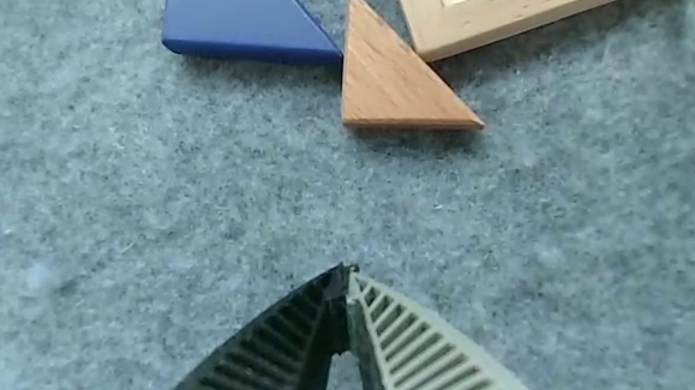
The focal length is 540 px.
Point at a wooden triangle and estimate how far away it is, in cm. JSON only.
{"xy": [395, 83], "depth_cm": 13.0}
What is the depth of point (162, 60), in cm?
14.8
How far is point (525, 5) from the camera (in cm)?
12.8
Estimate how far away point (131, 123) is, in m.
0.148
